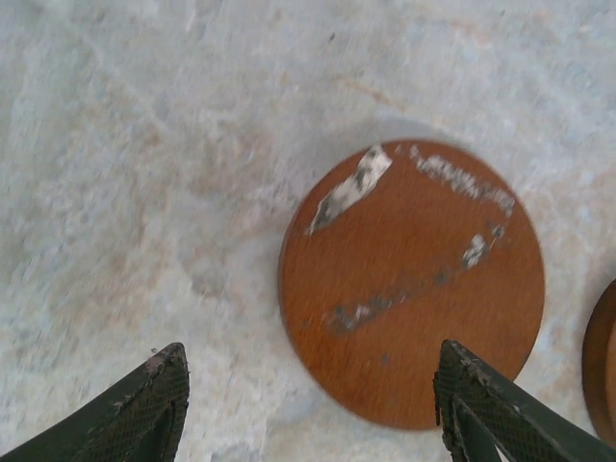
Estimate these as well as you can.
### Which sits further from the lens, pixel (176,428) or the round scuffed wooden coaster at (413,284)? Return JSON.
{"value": "round scuffed wooden coaster at (413,284)"}

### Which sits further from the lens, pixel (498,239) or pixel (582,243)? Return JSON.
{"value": "pixel (582,243)"}

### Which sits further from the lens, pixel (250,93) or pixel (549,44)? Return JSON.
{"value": "pixel (549,44)"}

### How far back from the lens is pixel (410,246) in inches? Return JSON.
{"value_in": 5.6}

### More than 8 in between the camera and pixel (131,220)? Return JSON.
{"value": false}

